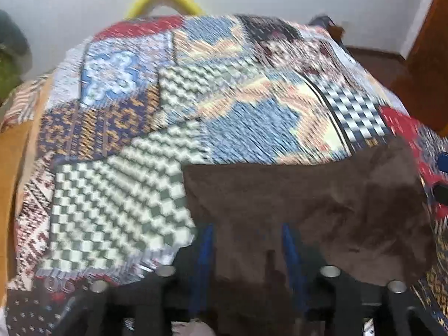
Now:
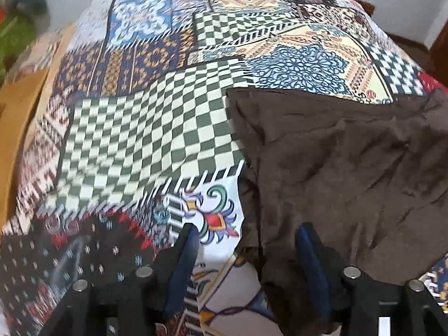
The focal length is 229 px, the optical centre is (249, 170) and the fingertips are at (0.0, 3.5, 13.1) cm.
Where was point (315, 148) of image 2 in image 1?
[256, 223]
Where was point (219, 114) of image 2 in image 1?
[178, 188]
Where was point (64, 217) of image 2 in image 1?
[60, 278]
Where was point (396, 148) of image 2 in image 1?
[337, 212]
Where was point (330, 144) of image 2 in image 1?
[270, 218]
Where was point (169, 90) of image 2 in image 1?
[137, 157]
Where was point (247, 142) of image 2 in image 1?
[197, 221]
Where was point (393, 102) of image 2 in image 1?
[348, 153]
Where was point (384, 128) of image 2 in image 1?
[323, 195]
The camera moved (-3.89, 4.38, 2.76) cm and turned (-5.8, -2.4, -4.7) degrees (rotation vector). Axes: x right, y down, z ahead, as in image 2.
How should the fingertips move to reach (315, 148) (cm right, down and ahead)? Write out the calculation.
In image 1: (256, 223)
Lens distortion: small
With the camera's turn undone = (256, 223) rotated by (5.8, 2.4, 4.7) degrees = (262, 200)
Disparity in x = 262 − 315 = -53 px
Pixels from centre = 262 − 249 = 13 px
Depth = (focal length × move right − pixels from centre × move ahead) / disparity = (229 × (-3.89) − 13 × 2.76) / (-53) = (-890.81 − 35.88) / (-53) = -926.69 / (-53) = 17.5 cm
Right of the camera ≈ 5.2 cm
Down from the camera ≈ -1.7 cm
Offset = (right, down, depth) − fingertips = (5.2, -1.7, 17.5) − (0.0, 3.5, 13.1) = (5.2, -5.2, 4.4) cm
Between the fingers? no
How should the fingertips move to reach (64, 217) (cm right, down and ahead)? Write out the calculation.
In image 1: (60, 278)
Lens distortion: too large to triangulate
Estimated depth ≈ 17.3 cm
Right of the camera ≈ -19.0 cm
Down from the camera ≈ 4.8 cm
Offset = (right, down, depth) − fingertips = (-19.0, 4.8, 17.3) − (0.0, 3.5, 13.1) = (-19.0, 1.3, 4.2) cm
Between the fingers? no
